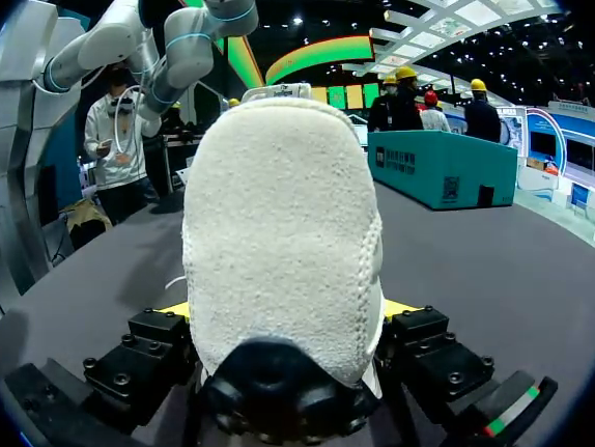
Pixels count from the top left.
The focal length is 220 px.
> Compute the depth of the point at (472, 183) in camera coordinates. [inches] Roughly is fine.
13 inches
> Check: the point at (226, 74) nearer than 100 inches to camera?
No
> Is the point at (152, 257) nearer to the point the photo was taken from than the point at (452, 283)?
No
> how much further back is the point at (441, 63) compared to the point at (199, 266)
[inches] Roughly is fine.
181 inches
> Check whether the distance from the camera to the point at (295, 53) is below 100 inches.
No
